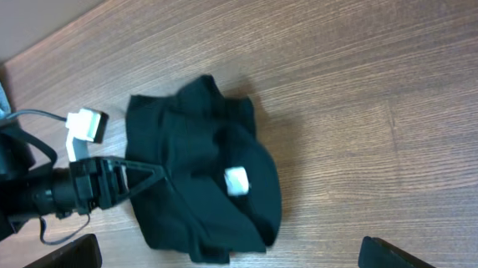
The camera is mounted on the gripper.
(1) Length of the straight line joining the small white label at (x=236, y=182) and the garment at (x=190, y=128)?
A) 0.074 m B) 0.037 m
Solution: A
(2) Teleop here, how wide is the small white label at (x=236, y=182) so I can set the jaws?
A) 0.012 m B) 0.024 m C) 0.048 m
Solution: B
